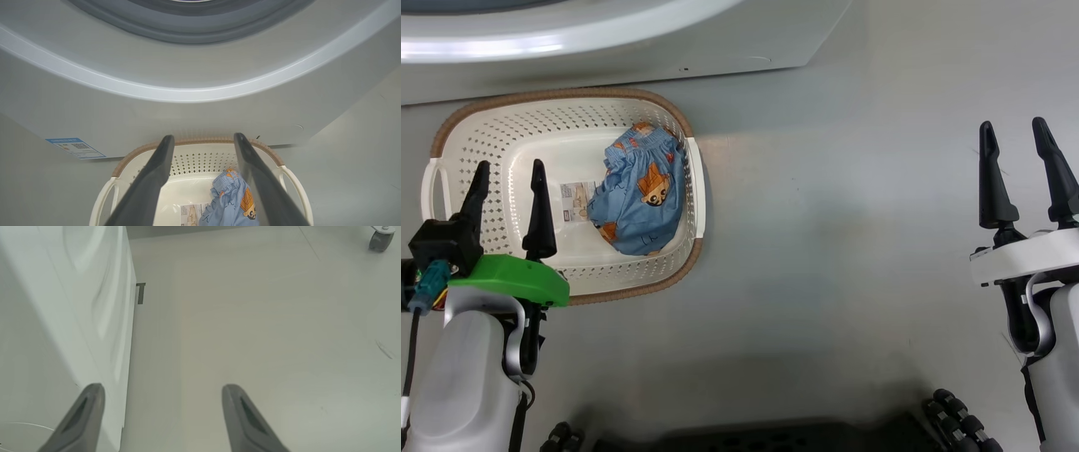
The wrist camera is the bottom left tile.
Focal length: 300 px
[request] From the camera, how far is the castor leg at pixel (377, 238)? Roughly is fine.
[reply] 85 cm
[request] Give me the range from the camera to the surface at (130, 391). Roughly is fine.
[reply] 54 cm
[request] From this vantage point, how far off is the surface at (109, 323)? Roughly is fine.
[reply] 42 cm
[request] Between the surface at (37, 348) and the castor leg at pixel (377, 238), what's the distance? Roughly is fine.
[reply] 87 cm
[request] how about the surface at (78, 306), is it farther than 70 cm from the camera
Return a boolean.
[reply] False
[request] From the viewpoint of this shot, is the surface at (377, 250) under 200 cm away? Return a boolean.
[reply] True
